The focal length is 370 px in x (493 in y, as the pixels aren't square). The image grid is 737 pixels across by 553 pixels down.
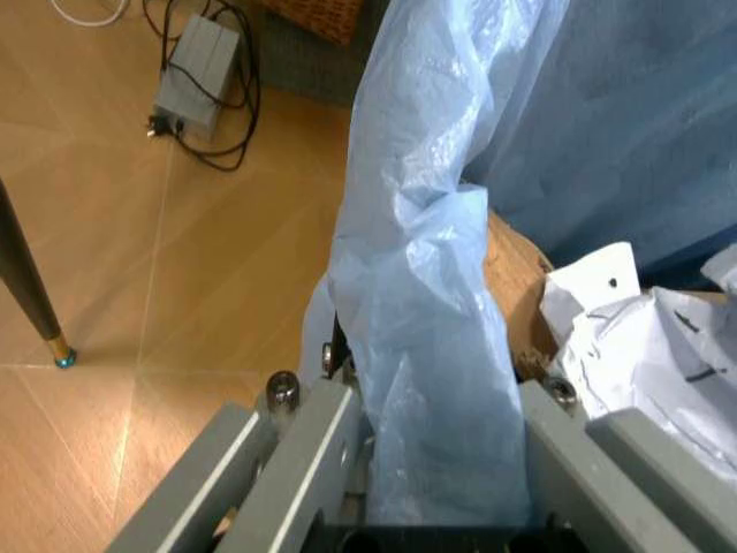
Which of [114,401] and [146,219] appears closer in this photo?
[114,401]

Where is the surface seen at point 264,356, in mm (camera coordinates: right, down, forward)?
(-230, 127, 829)

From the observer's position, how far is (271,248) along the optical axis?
90.5 centimetres

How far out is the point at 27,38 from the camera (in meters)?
0.876

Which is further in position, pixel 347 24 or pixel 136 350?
pixel 347 24

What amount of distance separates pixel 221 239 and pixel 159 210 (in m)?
0.144

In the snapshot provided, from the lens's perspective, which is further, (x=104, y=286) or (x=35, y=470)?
(x=104, y=286)

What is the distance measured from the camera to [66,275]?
0.757 metres

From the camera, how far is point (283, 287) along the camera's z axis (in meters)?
0.887

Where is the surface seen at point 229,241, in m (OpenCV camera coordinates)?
(-0.326, -0.068, 0.879)

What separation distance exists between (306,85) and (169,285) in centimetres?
54.4

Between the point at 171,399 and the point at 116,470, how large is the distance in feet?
0.413

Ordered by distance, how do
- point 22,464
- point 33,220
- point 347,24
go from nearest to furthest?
point 22,464 < point 33,220 < point 347,24

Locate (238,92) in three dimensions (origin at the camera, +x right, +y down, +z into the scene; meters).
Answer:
(-0.347, -0.376, 0.998)

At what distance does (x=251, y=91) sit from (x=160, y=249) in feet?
1.335

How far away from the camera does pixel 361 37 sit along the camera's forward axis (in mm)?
1007

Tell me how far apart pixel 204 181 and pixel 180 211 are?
81 millimetres

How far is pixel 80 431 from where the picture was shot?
690 millimetres

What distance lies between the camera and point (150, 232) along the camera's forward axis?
83.1 cm

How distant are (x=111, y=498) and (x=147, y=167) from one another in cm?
53.5

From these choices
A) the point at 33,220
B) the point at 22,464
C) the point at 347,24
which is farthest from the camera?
the point at 347,24

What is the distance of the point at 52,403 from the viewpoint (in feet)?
2.264

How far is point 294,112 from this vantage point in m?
1.039
